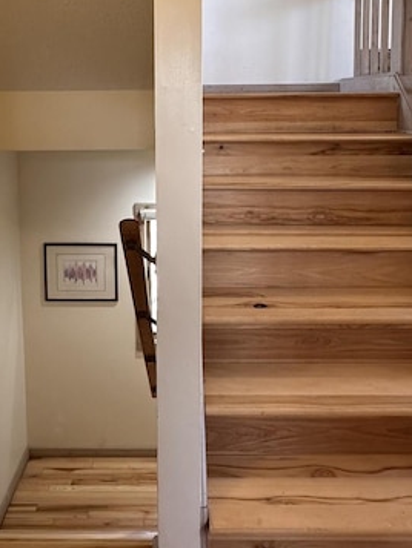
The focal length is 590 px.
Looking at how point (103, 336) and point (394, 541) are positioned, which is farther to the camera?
point (103, 336)

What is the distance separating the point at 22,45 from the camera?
92.9 inches

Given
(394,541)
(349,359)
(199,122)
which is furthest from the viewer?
(349,359)

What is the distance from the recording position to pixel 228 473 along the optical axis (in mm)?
1765

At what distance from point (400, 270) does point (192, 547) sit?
3.75ft

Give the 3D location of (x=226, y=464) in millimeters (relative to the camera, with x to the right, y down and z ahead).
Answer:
(50, 495, 1773)

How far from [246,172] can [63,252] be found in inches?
75.6

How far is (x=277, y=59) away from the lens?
13.0ft

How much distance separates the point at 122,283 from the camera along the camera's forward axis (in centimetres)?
417

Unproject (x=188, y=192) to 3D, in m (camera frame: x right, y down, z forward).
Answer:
(-0.04, -0.20, 1.36)

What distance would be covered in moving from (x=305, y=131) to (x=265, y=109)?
22 cm

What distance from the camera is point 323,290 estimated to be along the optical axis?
217 centimetres

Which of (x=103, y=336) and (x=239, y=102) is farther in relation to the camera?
(x=103, y=336)

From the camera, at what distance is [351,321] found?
193cm

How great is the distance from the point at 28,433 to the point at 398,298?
10.4 feet

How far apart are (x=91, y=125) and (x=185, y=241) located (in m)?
1.58

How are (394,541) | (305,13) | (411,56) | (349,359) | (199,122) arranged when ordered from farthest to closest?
(305,13) → (411,56) → (349,359) → (394,541) → (199,122)

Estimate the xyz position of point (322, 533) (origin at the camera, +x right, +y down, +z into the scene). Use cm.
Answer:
(27, 59, 158)

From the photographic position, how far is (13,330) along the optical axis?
13.2 feet

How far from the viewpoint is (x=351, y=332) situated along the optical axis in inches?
77.0

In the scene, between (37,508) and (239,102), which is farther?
(37,508)

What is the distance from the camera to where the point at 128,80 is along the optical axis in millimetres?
2660

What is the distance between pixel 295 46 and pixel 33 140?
2.10 m
